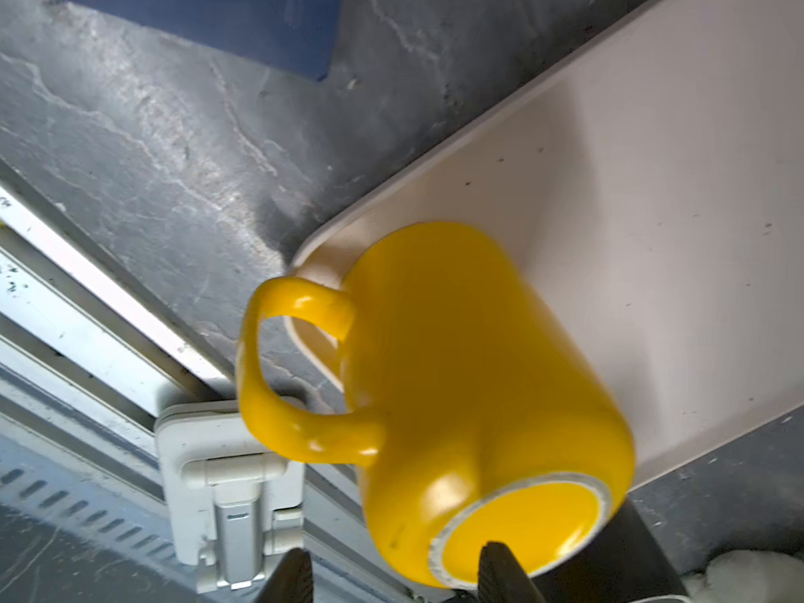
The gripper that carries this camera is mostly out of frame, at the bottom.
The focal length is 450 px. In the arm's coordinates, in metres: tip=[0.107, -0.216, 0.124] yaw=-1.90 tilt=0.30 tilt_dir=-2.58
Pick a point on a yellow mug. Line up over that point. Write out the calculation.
Yellow mug: pixel (484, 434)
Going straight down, the gripper lands at: (369, 458)
Gap right in the picture ≈ 0.027 m
Gap up in the picture ≈ 0.011 m
Picture right, in the arm's axes = (cos(yaw), sin(yaw)) = (cos(-1.90), sin(-1.90)) = (-0.323, -0.946)
Picture up, in the arm's axes = (-sin(yaw), cos(yaw)) = (0.946, -0.323)
Move = gap right · picture right + gap up · picture up = 0.027 · (-0.323, -0.946) + 0.011 · (0.946, -0.323) = (0.002, -0.029) m
Goal = tip + move = (0.107, -0.216) + (0.002, -0.029) = (0.109, -0.245) m
Distance to move = √(0.002² + (-0.029)²) = 0.029 m
Lined up before moving (within 0.02 m)? 0.029 ≥ 0.02, so no
